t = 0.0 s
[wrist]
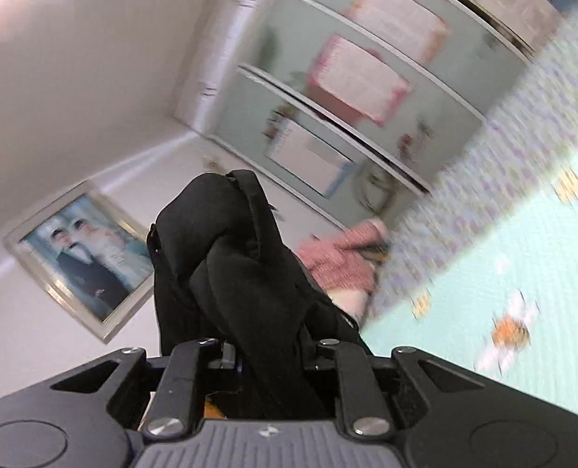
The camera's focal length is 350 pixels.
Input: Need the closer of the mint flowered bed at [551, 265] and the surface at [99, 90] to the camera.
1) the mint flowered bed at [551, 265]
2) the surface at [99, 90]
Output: 1
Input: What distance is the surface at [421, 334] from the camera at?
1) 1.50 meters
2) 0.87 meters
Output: 2
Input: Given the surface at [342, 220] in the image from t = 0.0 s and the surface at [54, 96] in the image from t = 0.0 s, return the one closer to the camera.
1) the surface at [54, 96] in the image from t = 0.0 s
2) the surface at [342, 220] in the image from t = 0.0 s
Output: 1
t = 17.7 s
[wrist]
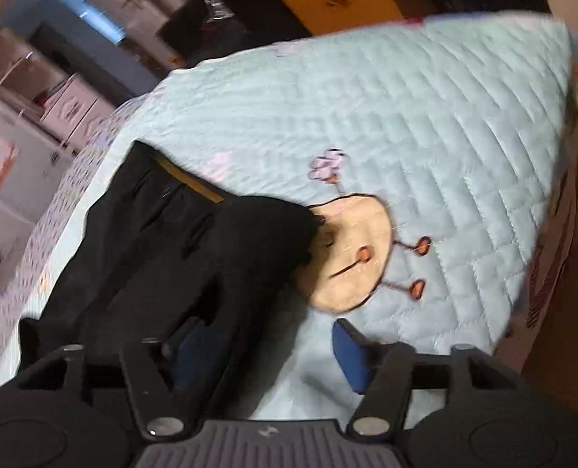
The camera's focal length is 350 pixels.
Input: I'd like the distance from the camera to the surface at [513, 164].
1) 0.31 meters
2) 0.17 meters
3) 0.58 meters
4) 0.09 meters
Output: 2
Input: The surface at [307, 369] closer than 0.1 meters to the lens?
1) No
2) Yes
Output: 1
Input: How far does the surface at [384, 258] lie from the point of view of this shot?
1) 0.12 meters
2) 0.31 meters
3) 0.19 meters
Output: 3
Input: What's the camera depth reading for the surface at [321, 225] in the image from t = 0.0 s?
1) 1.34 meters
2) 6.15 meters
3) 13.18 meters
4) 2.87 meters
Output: 4
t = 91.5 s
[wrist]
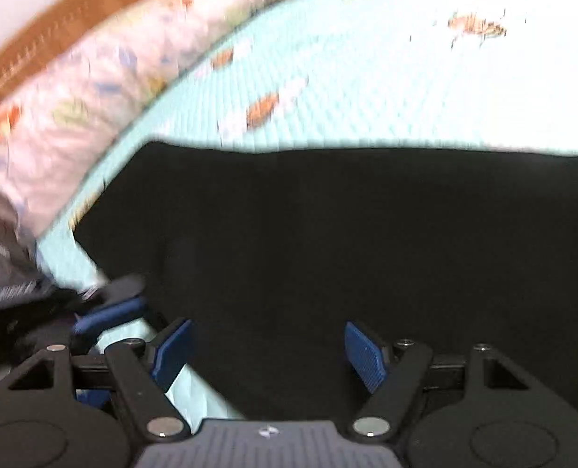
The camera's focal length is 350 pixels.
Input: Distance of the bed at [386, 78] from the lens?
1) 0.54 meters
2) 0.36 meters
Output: 2
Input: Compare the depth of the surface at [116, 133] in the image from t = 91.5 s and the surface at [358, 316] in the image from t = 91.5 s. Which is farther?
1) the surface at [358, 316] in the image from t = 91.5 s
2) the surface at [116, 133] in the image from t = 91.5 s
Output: 2
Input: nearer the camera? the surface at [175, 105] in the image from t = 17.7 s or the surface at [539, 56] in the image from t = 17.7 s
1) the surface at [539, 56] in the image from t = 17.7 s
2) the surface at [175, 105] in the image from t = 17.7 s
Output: 1
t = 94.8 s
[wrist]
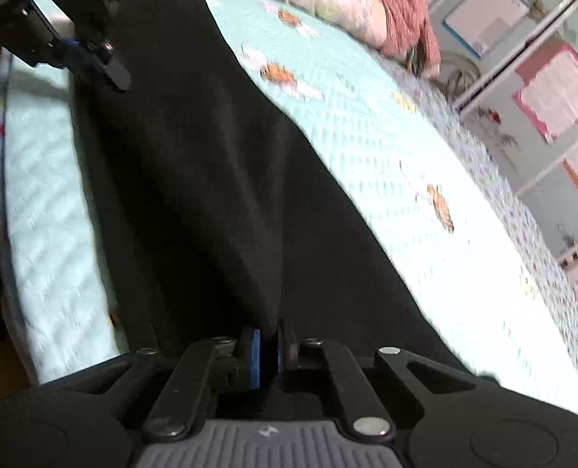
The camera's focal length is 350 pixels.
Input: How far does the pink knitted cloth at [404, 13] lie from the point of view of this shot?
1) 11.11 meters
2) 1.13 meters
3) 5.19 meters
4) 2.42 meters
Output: 2
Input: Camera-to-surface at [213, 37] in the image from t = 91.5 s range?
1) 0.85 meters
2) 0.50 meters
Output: 1
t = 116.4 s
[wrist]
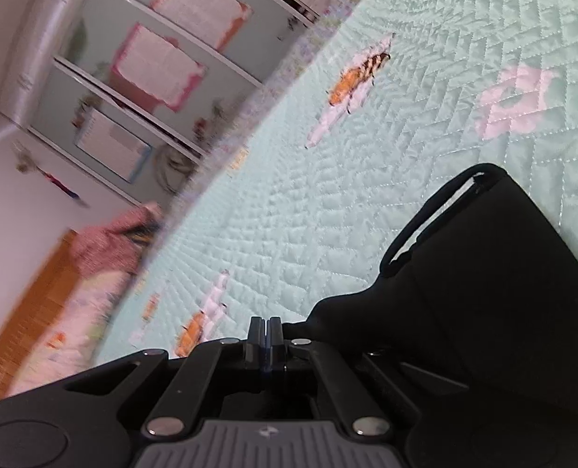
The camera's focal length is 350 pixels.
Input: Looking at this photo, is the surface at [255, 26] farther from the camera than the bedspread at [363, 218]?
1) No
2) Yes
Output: 2
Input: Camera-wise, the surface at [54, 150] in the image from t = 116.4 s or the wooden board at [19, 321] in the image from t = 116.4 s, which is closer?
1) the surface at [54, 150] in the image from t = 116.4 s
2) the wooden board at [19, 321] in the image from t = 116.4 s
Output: 2
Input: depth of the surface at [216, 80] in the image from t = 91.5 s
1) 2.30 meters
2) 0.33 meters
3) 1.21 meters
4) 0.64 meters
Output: 4
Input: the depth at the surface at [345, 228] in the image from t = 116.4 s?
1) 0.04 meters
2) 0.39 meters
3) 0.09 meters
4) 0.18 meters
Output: 4
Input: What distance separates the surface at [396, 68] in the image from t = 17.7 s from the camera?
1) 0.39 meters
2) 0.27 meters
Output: 2
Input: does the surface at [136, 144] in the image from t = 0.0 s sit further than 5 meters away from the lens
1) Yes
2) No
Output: 2
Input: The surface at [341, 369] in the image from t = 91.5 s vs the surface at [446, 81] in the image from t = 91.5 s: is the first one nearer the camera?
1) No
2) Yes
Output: 2
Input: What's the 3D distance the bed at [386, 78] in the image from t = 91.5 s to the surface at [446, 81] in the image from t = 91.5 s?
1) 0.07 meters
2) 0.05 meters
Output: 1
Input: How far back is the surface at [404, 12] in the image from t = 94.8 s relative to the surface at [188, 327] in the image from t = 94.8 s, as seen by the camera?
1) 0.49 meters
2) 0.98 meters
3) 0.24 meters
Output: 2
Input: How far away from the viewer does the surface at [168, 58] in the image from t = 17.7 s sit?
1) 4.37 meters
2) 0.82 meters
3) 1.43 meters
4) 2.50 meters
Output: 4
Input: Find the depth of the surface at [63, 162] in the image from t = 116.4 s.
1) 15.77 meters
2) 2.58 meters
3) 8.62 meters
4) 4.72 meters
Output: 2
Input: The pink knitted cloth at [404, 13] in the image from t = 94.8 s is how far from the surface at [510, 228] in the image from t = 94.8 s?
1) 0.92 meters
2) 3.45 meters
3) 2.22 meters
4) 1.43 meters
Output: 1
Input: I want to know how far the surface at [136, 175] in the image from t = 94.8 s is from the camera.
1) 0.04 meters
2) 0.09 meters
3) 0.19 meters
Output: 3
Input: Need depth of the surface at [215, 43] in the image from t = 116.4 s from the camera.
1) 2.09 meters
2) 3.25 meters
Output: 1
